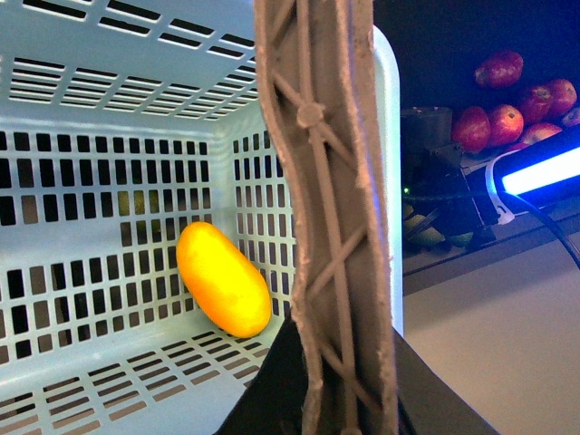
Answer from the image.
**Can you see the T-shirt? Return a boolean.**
False

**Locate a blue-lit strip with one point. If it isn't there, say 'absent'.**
(544, 167)

